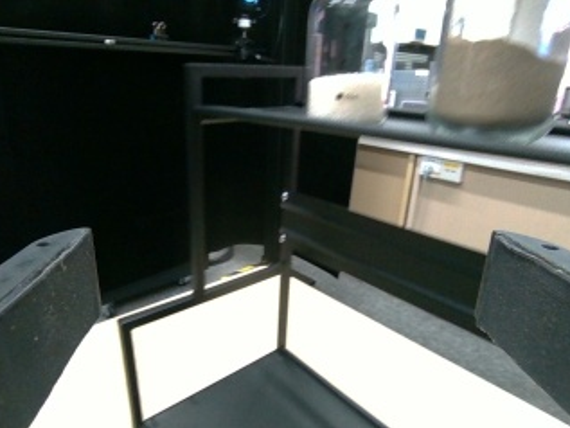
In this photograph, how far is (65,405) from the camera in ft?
1.294

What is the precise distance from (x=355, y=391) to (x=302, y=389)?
6.3cm

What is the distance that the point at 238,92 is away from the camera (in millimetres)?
1560

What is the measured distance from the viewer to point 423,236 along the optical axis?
0.991 feet

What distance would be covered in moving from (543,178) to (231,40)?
120.4 cm

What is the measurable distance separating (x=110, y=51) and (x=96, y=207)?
0.518m

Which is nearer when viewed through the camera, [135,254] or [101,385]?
[101,385]

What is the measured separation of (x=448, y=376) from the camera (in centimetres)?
49.2

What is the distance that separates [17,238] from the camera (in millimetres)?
1143

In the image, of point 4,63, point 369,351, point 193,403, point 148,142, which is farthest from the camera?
point 148,142

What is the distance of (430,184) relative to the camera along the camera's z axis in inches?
64.50

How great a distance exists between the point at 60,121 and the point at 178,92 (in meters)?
0.431

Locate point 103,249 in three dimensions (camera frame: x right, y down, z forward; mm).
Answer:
(-660, 127, 1364)

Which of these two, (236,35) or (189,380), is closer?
(189,380)

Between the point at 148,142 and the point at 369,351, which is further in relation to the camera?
the point at 148,142

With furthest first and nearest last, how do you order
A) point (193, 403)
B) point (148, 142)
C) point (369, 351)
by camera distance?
point (148, 142), point (369, 351), point (193, 403)

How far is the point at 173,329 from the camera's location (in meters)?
0.399

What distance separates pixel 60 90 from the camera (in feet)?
3.666

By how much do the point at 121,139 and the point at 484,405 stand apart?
4.069 feet

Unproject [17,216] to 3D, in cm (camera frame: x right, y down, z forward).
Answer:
(-82.3, 0.8, 112.6)

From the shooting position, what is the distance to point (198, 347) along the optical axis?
44.3cm

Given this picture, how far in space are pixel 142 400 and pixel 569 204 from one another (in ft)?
4.698

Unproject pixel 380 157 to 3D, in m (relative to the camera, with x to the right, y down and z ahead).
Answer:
(0.418, -0.252, 1.783)
